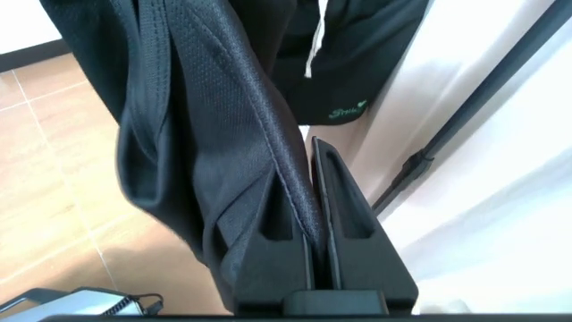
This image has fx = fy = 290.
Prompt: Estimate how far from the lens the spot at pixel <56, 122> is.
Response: 132.0 cm

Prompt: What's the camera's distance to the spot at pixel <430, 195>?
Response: 70.4 cm

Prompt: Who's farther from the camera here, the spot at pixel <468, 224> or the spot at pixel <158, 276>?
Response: the spot at pixel <158, 276>

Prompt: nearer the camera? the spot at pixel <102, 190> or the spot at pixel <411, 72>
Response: the spot at pixel <411, 72>

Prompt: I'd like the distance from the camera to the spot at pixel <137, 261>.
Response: 105.0 cm

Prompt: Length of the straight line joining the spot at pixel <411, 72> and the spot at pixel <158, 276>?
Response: 103.5 cm

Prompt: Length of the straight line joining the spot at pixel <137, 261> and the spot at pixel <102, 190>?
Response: 34.6 cm

